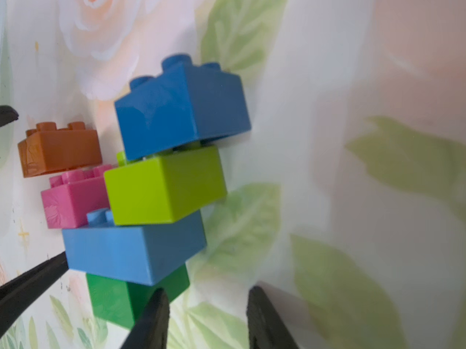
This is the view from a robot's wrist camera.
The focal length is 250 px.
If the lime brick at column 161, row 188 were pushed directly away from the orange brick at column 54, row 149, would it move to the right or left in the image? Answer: right
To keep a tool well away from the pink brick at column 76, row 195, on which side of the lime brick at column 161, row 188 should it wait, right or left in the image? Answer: right
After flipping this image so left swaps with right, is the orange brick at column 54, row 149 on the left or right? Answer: right
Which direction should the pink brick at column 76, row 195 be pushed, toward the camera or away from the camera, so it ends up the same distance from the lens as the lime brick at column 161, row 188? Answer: toward the camera
